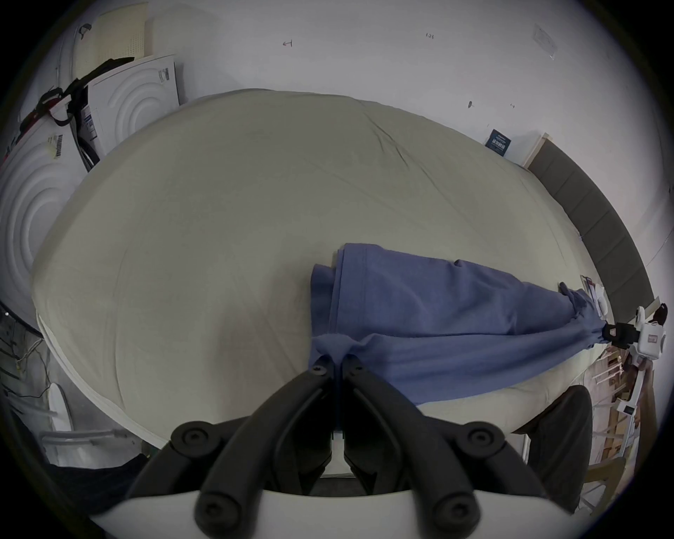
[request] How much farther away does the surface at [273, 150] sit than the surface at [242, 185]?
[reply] 5.6 centimeters, approximately.
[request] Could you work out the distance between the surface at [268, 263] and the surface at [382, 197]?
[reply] Approximately 17.2 centimeters.
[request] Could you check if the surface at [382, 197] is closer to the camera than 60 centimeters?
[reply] yes
